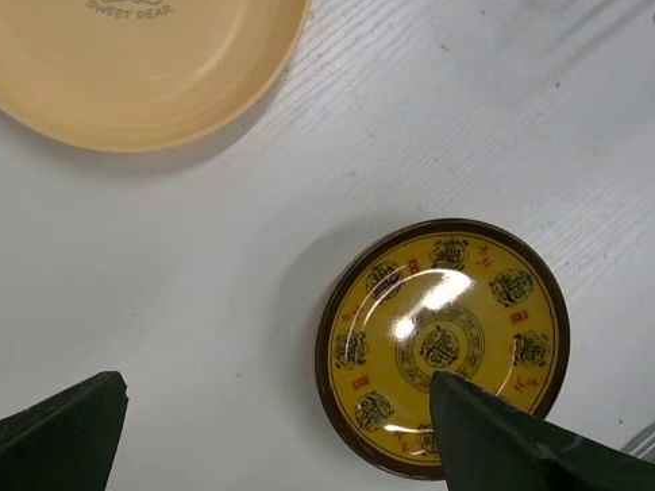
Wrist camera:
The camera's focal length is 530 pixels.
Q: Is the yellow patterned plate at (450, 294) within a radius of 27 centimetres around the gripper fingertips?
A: yep
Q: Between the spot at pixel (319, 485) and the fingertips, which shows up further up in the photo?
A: the fingertips
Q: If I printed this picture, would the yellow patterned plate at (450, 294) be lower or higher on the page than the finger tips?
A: higher
